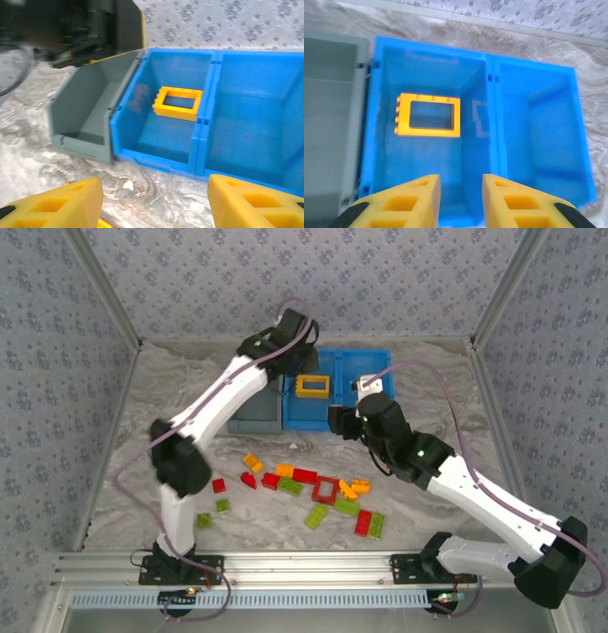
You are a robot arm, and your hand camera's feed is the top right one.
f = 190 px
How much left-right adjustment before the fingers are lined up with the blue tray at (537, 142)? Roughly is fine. Seen from the wrist camera, the blue tray at (537, 142) is offset from the fingertips by 15cm to the right.
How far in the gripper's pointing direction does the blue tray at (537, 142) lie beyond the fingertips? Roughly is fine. The approach-axis offset between the TCP and the blue tray at (537, 142) is 24cm.
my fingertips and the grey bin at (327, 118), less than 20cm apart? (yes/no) No
